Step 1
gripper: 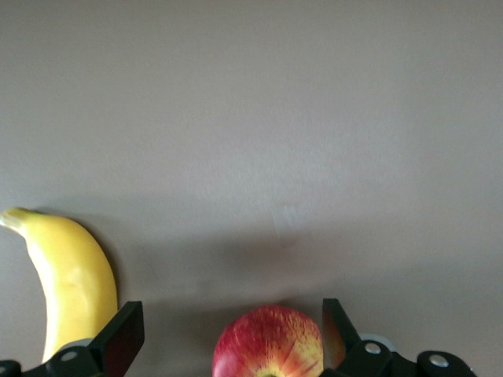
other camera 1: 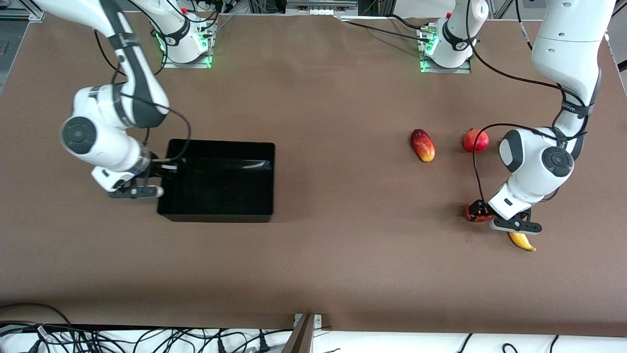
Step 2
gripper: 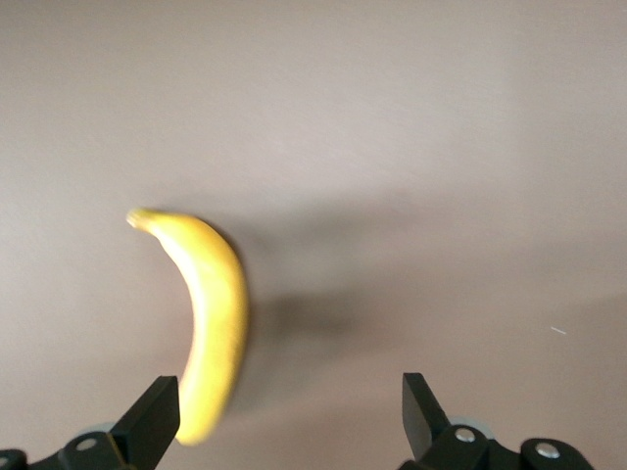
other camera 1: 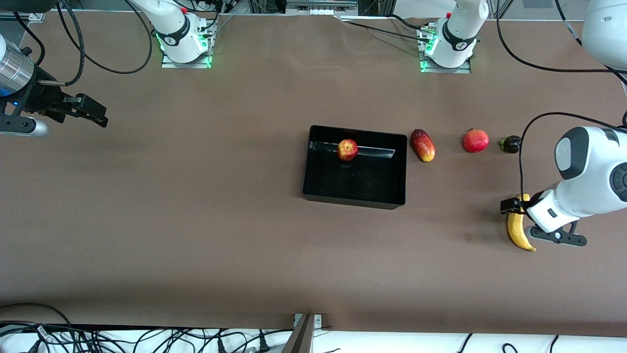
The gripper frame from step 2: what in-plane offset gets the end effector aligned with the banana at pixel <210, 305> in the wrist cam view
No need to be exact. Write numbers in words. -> Seven centimetres left; zero centimetres up
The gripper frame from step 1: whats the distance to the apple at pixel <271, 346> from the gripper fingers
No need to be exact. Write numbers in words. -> Three centimetres
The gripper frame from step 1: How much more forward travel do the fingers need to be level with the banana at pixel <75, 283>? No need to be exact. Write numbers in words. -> Three centimetres
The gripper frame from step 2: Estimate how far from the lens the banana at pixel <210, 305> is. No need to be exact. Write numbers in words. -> Twenty-eight centimetres
